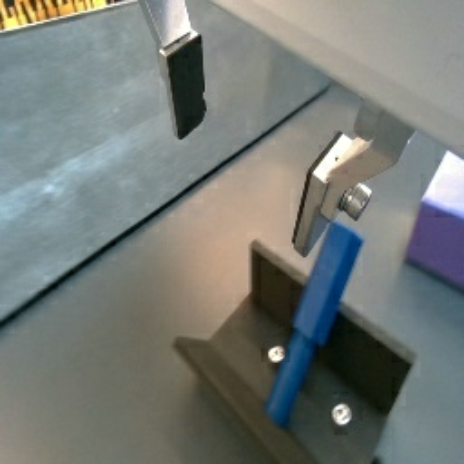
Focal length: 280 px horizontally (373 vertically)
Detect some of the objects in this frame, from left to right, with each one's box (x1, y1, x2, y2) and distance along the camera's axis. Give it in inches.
1. dark gray metal bracket: [176, 243, 413, 464]; 7.3 in
2. blue plastic peg: [266, 223, 362, 428]; 6.6 in
3. purple box: [406, 152, 464, 290]; 9.5 in

